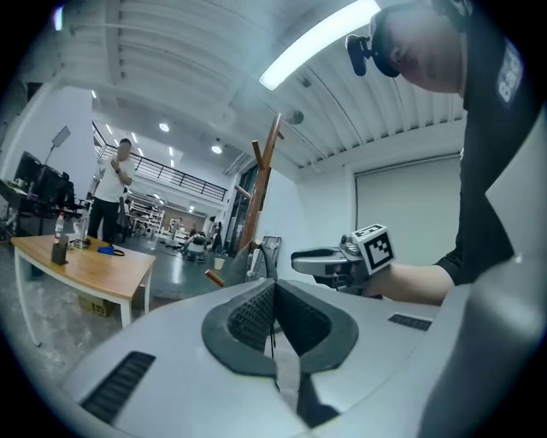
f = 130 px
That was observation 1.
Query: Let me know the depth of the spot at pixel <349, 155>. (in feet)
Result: 5.9 feet
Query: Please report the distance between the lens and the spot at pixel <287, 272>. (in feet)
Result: 7.3 feet
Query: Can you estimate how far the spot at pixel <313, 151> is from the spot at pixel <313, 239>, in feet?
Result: 5.0 feet
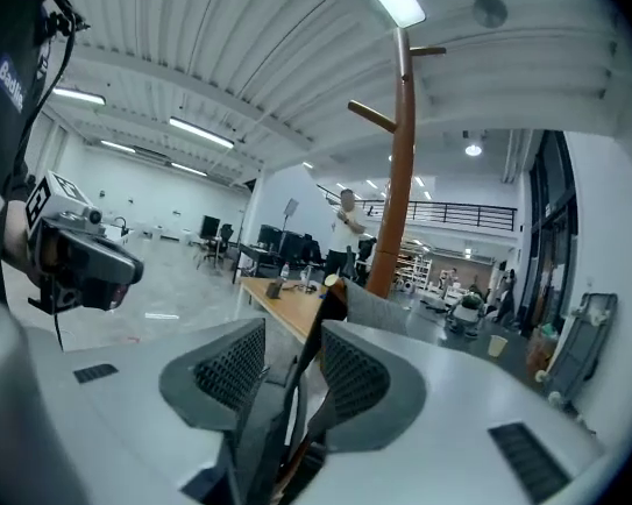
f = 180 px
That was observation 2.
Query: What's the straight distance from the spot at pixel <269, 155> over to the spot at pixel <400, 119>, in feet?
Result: 12.9 feet
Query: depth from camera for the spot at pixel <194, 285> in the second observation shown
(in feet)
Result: 9.0 feet
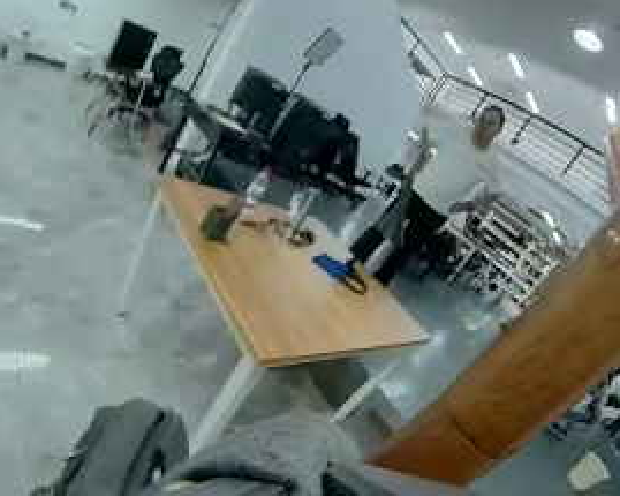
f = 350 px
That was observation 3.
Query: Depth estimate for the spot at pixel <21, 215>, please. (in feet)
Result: 6.4 feet
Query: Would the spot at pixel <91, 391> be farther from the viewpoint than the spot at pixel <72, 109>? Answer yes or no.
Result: no
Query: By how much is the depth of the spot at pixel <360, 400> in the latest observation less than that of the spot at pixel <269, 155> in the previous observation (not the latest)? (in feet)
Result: 6.1 feet
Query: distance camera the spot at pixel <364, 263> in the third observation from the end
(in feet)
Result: 0.6 feet
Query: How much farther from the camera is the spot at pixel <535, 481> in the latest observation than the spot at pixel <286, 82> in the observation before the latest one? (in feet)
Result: 0.9 feet
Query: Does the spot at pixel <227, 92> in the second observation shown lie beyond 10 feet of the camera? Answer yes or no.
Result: no
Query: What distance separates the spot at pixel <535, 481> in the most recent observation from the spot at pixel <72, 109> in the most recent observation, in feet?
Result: 19.6 feet
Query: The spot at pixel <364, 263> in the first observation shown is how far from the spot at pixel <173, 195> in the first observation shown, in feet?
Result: 20.6 feet
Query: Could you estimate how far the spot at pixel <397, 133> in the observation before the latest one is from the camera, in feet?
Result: 0.7 feet
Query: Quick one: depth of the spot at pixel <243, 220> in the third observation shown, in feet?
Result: 4.9 feet
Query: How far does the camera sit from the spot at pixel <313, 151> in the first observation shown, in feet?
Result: 6.8 feet
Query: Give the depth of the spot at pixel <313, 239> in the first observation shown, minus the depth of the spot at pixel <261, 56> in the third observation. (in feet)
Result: -5.2 feet
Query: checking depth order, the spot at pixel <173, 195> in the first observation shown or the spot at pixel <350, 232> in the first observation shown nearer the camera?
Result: the spot at pixel <350, 232> in the first observation shown
